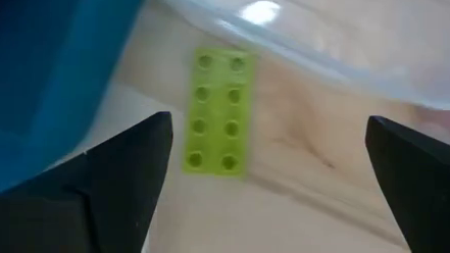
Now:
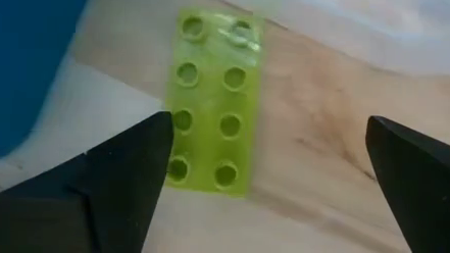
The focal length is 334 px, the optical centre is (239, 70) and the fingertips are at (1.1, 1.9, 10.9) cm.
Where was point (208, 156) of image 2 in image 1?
[217, 150]
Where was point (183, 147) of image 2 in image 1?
[199, 144]
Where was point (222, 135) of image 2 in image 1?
[227, 135]
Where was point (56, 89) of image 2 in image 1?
[105, 104]
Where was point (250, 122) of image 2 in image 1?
[245, 127]
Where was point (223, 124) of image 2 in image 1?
[227, 128]
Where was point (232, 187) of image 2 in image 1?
[233, 171]
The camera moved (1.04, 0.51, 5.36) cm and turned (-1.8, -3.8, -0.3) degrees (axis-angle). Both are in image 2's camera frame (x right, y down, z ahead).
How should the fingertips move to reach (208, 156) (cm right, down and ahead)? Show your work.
In image 1: (217, 150)
Lens distortion: small
With the camera's turn undone = (217, 150) rotated by (1.8, 3.8, 0.3) degrees = (239, 139)
Parallax in x = 239 − 208 = 31 px
Pixels from centre = 239 − 239 = 0 px
Depth = (focal length × move right − pixels from centre × move ahead) / parallax = (334 × 1.04 − 0 × 5.36) / 31 = (347.36 − 0) / 31 = 347.36 / 31 = 11.2 cm
Right of the camera = (x − centre x) × depth / focal length = (208 − 239) × 11.2 / 334 = -1.0 cm
Down from the camera = (y − centre y) × depth / focal length = (156 − 70) × 11.2 / 334 = 2.9 cm
Offset = (right, down, depth) − fingertips = (-1.0, 2.9, 11.2) − (1.1, 1.9, 10.9) = (-2.1, 1.0, 0.3) cm
Between the fingers? maybe
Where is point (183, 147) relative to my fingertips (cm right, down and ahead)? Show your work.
In image 1: (199, 144)
Lens distortion: small
With the camera's turn undone = (199, 144) rotated by (1.8, 3.8, 0.3) degrees = (221, 133)
Parallax in x = 221 − 183 = 38 px
Pixels from centre = 221 − 239 = -18 px
Depth = (focal length × move right − pixels from centre × move ahead) / parallax = (334 × 1.04 − (-18) × 5.36) / 38 = (347.36 − (-96.48)) / 38 = 443.84 / 38 = 11.7 cm
Right of the camera = (x − centre x) × depth / focal length = (183 − 239) × 11.7 / 334 = -2.0 cm
Down from the camera = (y − centre y) × depth / focal length = (147 − 70) × 11.7 / 334 = 2.7 cm
Offset = (right, down, depth) − fingertips = (-2.0, 2.7, 11.7) − (1.1, 1.9, 10.9) = (-3.1, 0.8, 0.8) cm
Between the fingers? maybe
